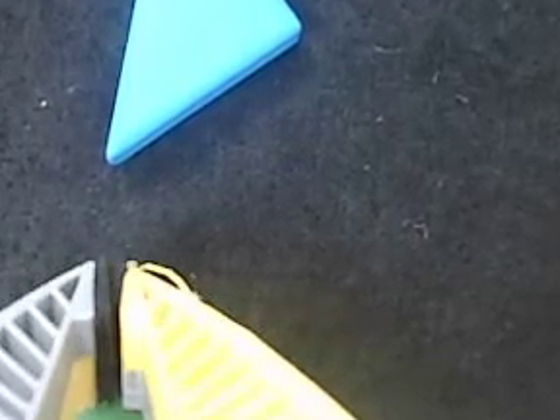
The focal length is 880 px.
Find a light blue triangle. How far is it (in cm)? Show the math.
Location: (193, 10)
Edges: (133, 6), (299, 38)
Size in the image = √((299 − 133)² + (38 − 6)²) = 169 px
Physical size ≈ 2.4 cm
Depth = focal length × physical size ÷ size in the image = 880 × 2.4 ÷ 169 = 12.5 cm
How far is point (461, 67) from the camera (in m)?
0.13
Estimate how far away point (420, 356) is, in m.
0.13
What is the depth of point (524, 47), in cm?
13.0
